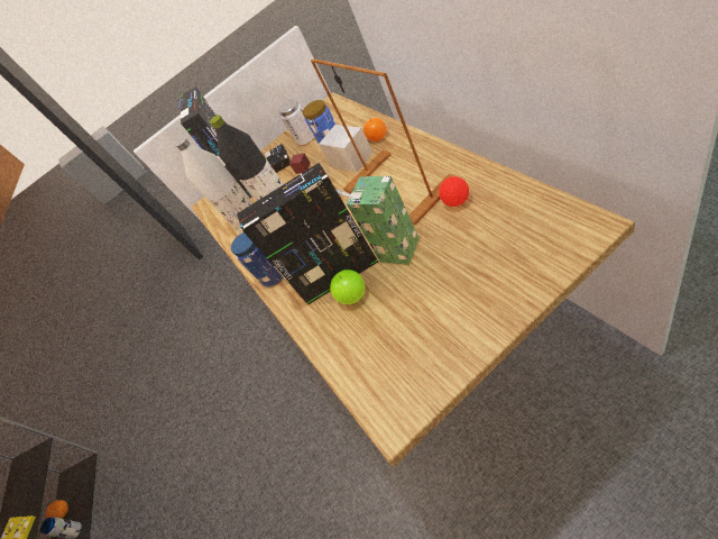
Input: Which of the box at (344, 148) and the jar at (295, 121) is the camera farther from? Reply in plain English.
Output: Measured from the camera, the farther of the box at (344, 148) and the jar at (295, 121) is the jar.
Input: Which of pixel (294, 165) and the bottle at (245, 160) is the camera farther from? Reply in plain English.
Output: Measured from the camera, the farther of pixel (294, 165) and the bottle at (245, 160) is pixel (294, 165).
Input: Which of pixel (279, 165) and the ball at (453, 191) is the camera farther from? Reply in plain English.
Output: Measured from the camera, the farther of pixel (279, 165) and the ball at (453, 191) is pixel (279, 165).
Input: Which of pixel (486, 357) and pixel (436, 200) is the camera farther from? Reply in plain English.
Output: Measured from the camera, the farther of pixel (486, 357) and pixel (436, 200) is pixel (436, 200).
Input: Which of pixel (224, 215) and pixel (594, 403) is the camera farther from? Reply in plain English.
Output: Measured from the camera, the farther of pixel (224, 215) and pixel (594, 403) is pixel (594, 403).
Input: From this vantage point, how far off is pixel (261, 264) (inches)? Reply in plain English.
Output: The range from the camera to pixel (261, 264) is 41.6in.
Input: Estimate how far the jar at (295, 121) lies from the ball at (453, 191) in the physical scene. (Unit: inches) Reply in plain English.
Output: The distance separating the ball at (453, 191) and the jar at (295, 121) is roughly 24.4in.
